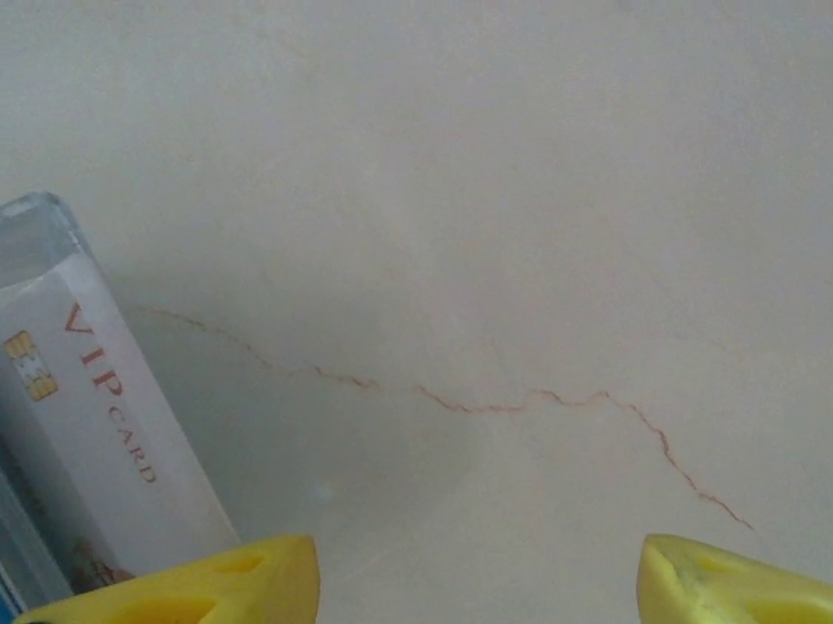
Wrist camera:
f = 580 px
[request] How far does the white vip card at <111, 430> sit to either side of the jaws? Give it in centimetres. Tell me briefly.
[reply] It's 6.0 cm to the left.
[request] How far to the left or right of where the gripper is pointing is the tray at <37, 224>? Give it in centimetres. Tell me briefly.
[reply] Estimate: 6.6 cm to the left.
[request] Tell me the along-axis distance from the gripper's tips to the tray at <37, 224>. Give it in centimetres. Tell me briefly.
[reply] Still 1.5 cm.
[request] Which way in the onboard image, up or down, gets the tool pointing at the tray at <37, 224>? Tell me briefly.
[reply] Nudge it up.
